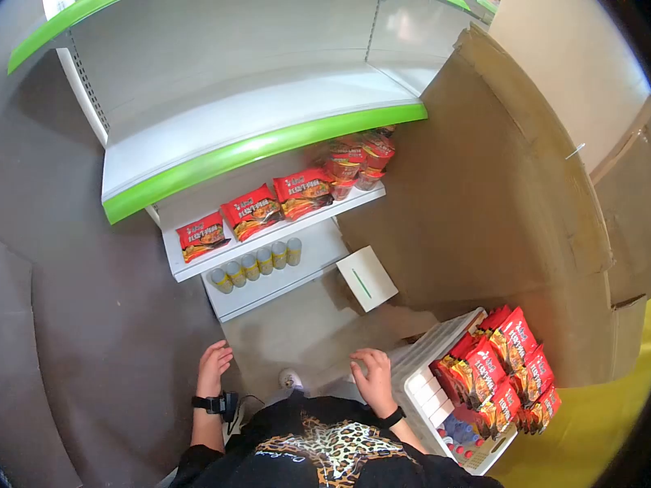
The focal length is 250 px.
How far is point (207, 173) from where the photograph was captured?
1.430 feet

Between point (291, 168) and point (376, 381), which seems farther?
point (291, 168)

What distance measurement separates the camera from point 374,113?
1.858ft

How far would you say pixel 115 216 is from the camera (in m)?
0.351

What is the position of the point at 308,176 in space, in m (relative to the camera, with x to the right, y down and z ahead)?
(-0.054, -0.225, 0.816)

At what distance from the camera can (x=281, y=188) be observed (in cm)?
80.4

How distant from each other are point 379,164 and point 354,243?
1.998ft

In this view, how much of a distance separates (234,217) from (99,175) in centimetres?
44.9

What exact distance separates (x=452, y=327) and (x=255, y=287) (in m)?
1.004

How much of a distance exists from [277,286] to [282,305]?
116 mm

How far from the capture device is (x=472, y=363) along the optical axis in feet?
1.701

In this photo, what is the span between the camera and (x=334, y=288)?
4.797ft

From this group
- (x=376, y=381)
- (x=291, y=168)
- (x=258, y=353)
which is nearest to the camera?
(x=376, y=381)

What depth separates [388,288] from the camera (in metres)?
1.204

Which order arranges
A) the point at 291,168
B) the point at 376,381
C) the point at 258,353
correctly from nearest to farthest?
the point at 376,381
the point at 291,168
the point at 258,353

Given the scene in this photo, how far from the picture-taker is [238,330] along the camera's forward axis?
1.297 m

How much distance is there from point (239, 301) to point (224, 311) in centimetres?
9.8

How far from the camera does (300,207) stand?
0.800 m

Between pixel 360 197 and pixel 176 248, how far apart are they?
2.308 ft

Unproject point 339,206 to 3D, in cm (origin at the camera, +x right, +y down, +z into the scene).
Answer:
(5.2, -13.9, 91.9)

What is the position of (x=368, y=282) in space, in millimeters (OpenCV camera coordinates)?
(213, 188, 1213)

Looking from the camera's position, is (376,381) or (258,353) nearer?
(376,381)
